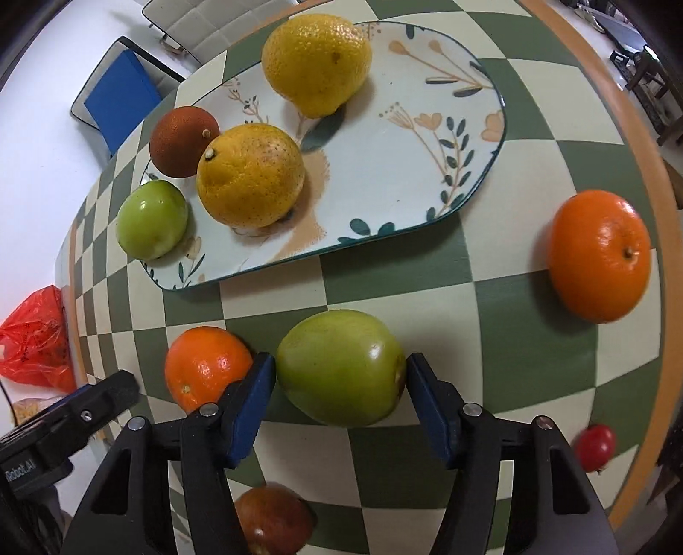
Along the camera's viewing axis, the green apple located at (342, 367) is 3.8 inches out.
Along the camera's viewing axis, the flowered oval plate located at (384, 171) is 5.0 inches out.
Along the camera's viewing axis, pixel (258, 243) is 5.8 inches out.
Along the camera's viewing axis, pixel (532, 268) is 4.4 inches out.
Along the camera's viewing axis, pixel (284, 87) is 4.2 inches out.
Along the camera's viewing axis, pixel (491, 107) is 3.6 inches out.
